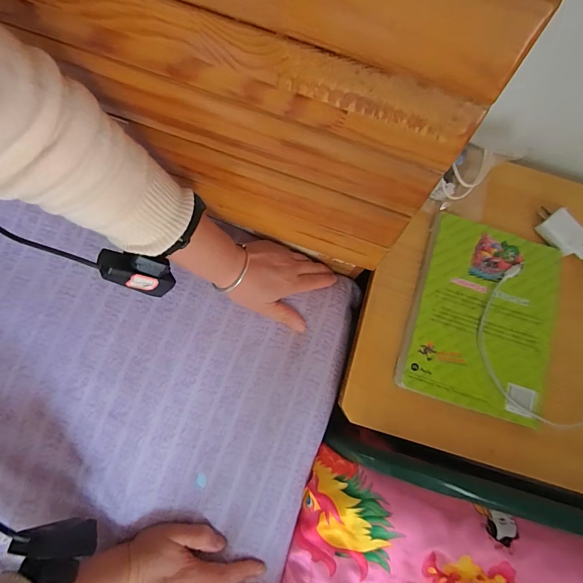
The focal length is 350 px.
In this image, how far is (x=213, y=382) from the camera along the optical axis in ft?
1.358

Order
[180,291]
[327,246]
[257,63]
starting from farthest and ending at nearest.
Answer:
[180,291]
[327,246]
[257,63]

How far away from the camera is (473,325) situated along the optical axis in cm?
42.4

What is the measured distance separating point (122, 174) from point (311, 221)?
176 mm

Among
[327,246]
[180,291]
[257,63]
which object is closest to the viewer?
[257,63]

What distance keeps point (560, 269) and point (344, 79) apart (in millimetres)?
390

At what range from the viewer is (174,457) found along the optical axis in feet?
1.317

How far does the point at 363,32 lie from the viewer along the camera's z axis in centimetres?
20.5

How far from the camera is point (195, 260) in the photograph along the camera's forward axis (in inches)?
14.42

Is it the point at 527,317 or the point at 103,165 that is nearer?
the point at 103,165

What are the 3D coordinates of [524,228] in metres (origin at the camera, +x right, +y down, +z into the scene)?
(0.311, -0.085, 0.472)

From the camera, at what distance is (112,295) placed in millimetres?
420

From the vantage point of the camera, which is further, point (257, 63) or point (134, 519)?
point (134, 519)

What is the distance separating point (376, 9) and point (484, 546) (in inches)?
20.15

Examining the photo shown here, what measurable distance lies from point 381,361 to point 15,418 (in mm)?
416

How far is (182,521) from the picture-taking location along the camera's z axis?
15.58 inches

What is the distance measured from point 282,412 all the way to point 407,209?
262mm

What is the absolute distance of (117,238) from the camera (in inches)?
12.41

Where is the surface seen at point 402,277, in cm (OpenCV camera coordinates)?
(13.8, -1.8, 44.1)

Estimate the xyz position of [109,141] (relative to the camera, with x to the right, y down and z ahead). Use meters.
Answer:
(-0.131, -0.108, 0.254)

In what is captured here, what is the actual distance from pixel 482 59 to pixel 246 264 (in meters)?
0.276

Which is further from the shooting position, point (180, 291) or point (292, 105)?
point (180, 291)

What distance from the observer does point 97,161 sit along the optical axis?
0.820 feet
